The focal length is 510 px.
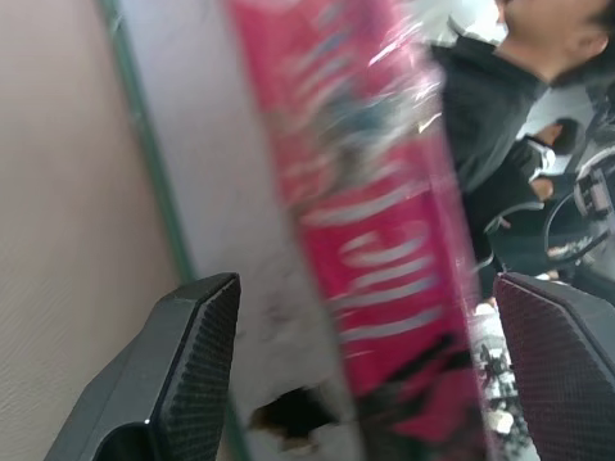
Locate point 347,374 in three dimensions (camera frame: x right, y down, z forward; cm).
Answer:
(0.8, 2.8, 9.8)

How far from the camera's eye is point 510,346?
0.295 ft

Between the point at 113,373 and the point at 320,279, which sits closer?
the point at 113,373

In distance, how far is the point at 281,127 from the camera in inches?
3.63

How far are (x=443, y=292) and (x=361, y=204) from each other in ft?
0.074

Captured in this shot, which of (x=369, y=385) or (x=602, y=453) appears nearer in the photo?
(x=602, y=453)

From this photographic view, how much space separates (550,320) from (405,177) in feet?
0.110

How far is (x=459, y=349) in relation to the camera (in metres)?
0.093

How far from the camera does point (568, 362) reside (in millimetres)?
72

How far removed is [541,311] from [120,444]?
0.067 meters

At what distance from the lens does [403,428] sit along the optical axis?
0.097 metres

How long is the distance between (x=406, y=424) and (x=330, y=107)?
0.062m

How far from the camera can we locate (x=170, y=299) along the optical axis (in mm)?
82

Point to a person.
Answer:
(524, 89)

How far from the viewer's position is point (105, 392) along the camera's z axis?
65 millimetres

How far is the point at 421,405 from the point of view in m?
0.096

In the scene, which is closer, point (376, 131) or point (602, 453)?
point (602, 453)

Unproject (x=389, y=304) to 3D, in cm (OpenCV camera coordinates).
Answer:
(1.5, 1.4, 9.3)
